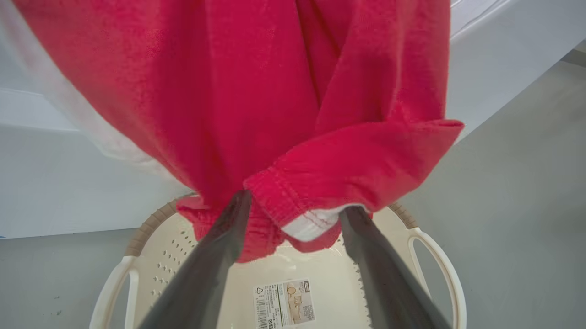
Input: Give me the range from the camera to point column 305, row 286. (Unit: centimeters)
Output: 33.7 centimeters.
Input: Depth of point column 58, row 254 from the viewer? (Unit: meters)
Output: 0.286 meters.
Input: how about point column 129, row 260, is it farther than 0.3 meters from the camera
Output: No.
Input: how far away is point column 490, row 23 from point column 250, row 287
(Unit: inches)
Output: 14.5 inches.
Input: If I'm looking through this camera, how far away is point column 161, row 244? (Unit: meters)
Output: 0.210 meters.
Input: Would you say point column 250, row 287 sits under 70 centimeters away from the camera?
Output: Yes.
